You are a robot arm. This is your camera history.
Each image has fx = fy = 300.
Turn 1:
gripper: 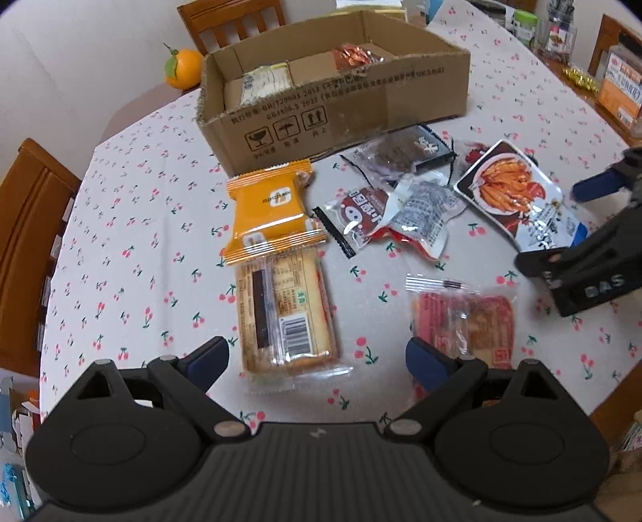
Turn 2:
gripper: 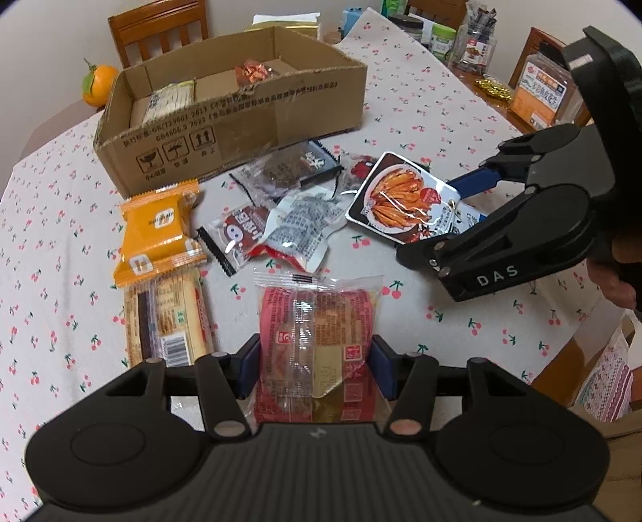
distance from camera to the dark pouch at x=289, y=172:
234 millimetres
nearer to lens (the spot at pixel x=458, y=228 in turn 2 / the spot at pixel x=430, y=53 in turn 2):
the spot at pixel x=458, y=228 in turn 2
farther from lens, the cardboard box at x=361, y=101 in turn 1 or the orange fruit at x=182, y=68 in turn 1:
the orange fruit
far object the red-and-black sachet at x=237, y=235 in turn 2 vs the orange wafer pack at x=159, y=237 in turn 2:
the red-and-black sachet
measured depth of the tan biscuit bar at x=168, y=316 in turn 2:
168 millimetres
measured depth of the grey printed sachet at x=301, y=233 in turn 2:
195 millimetres
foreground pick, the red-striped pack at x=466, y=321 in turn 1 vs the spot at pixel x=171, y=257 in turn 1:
the red-striped pack at x=466, y=321 in turn 1
